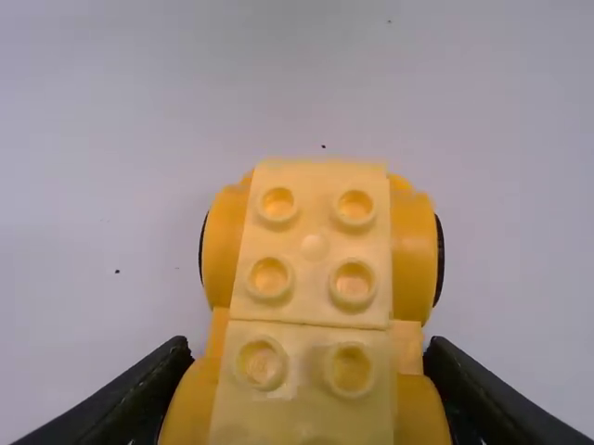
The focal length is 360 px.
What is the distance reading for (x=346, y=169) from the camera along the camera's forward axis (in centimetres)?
8.2

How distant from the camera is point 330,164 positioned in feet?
0.272

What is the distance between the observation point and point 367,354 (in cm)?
6.4

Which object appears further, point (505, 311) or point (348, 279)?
point (505, 311)

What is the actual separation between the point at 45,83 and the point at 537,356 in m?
0.215

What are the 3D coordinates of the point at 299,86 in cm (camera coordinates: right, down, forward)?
(-0.2, -5.6, 14.5)

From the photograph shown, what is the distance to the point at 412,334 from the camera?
0.081m

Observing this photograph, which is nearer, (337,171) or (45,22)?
(337,171)

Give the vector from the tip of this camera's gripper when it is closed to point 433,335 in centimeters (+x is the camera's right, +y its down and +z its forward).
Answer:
(3.6, -0.3, 0.8)

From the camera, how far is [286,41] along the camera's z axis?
15.7 centimetres

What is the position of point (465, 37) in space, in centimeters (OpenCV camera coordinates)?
(6.6, -7.7, 14.7)

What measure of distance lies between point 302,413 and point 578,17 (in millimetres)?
182

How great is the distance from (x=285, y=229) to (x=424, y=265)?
3.1 centimetres

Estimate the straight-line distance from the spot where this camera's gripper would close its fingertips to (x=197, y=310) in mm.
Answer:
39

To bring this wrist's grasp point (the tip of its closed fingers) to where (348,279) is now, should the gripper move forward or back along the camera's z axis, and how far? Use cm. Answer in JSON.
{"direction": "back", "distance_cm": 2.4}

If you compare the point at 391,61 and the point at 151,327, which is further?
the point at 391,61

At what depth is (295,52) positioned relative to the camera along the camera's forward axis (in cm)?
15.3

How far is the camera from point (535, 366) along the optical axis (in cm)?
9.7

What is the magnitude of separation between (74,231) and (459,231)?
0.132 metres

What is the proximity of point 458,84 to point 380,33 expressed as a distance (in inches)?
1.61

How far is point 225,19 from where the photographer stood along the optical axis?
16.6 centimetres

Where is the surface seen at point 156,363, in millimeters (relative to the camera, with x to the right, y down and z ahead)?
(-31, 29, 75)

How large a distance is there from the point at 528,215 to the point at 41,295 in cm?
16.1

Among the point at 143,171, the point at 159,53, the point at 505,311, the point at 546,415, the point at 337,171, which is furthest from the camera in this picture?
the point at 159,53

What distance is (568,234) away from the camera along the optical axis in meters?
0.110

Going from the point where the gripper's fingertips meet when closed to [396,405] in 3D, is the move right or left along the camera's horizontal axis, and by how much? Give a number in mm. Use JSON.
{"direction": "right", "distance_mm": 17}

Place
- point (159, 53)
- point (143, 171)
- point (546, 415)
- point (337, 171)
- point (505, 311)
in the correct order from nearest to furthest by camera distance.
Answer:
point (546, 415) → point (337, 171) → point (505, 311) → point (143, 171) → point (159, 53)
